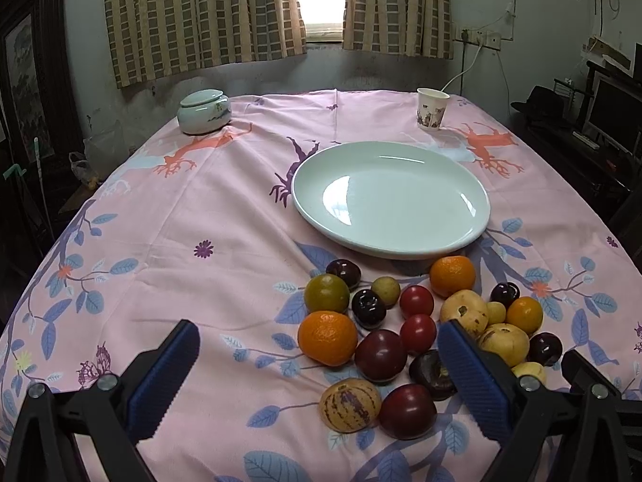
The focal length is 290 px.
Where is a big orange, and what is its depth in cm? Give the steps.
Position in the image: (326, 333)
Endpoints: (300, 325), (355, 348)
Span in the image = √((355 − 300)² + (348 − 325)²) = 60 px
True span ≈ 4.4 cm
Depth = focal length × true span ÷ span in the image = 290 × 4.4 ÷ 60 = 21.3 cm
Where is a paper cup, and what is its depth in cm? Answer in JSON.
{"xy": [431, 101], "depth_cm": 52.6}
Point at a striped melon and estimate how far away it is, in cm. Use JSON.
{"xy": [350, 404], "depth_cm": 16.1}
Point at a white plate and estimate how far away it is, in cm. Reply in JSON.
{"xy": [392, 200], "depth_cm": 37.6}
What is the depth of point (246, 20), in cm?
85.5
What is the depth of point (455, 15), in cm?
91.1
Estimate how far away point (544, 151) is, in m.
0.937
